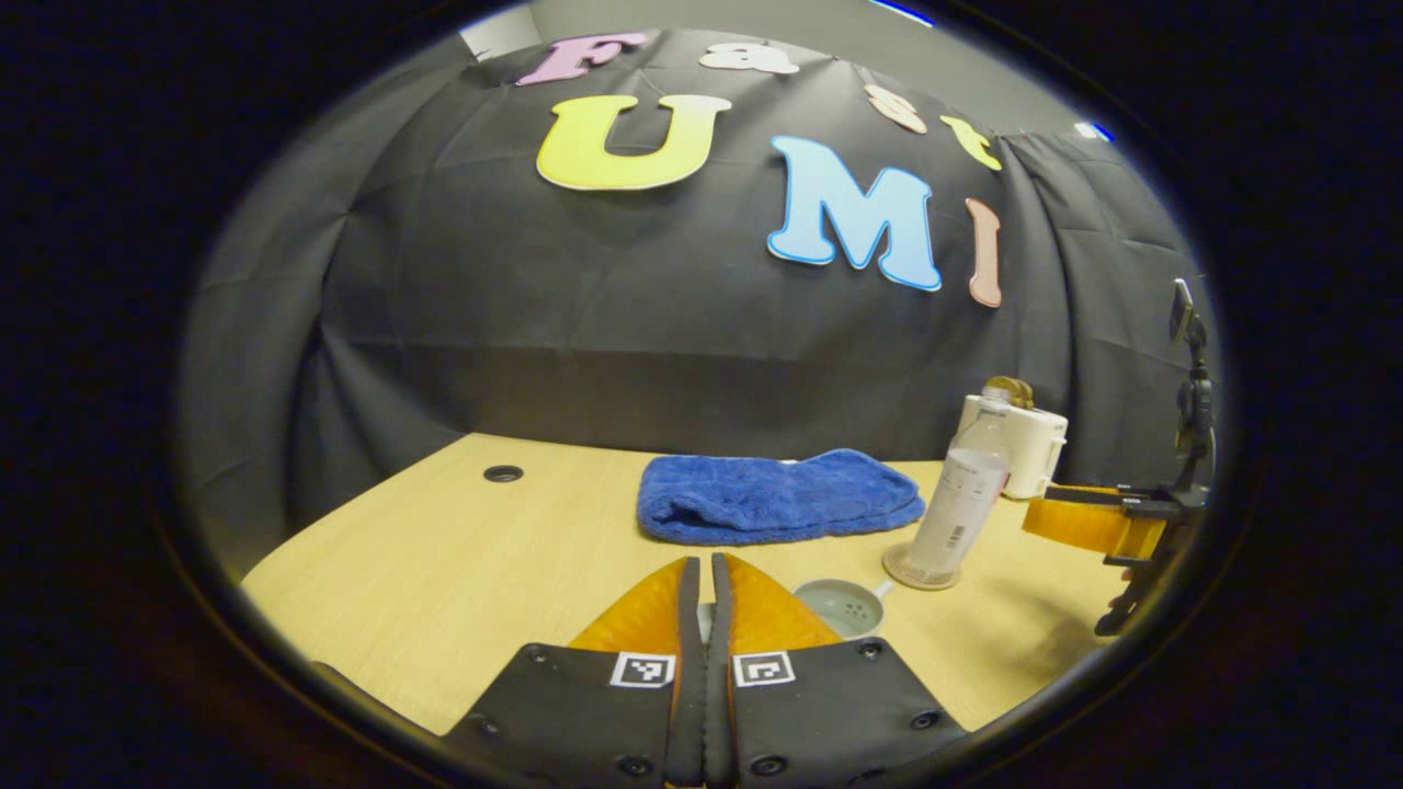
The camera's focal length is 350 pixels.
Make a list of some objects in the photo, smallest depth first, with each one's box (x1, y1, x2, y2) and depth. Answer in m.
- clear plastic bottle: [883, 387, 1011, 588], 0.222 m
- blue towel: [638, 449, 925, 546], 0.357 m
- blue letter M: [767, 136, 940, 291], 0.507 m

